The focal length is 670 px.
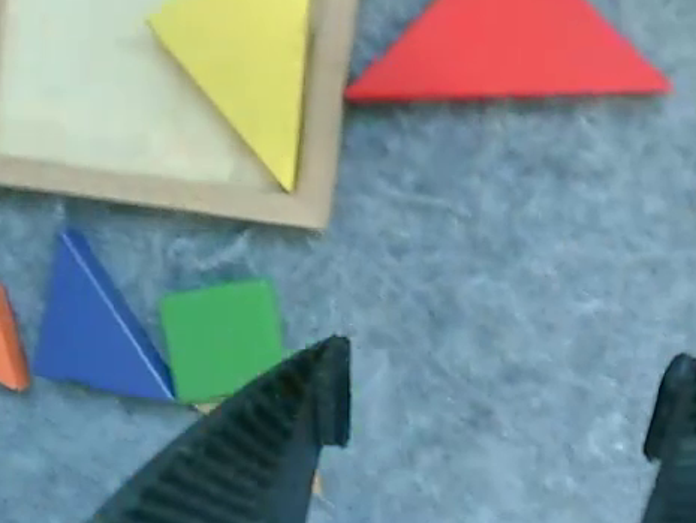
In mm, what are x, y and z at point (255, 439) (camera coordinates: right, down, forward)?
(-13, 25, 97)

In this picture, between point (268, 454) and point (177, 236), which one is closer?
point (268, 454)

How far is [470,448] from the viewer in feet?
0.703

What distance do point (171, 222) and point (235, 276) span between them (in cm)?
2.7

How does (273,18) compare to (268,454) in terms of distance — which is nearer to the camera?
(268,454)

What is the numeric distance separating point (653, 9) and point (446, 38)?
0.063 metres

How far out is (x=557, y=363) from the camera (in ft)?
0.683

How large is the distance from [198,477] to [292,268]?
128 mm

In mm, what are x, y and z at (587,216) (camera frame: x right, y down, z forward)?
(73, -14, 203)

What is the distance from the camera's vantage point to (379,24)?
20.6 cm

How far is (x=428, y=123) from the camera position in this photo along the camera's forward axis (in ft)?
0.678

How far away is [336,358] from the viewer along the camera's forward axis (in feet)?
0.376

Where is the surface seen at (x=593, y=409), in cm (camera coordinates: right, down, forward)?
(7.6, 4.6, 20.8)

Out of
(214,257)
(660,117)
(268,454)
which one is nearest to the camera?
(268,454)

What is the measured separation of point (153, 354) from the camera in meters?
0.220

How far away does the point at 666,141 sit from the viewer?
19.7cm

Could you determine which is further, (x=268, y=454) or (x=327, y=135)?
(x=327, y=135)

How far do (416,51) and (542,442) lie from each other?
12.7 cm

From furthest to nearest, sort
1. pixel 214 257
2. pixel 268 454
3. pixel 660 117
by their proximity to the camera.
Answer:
pixel 214 257, pixel 660 117, pixel 268 454

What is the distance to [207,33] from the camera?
0.203 metres

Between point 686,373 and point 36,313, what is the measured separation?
0.198m

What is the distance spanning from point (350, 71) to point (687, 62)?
0.334 feet

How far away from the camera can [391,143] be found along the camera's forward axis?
20.9 cm
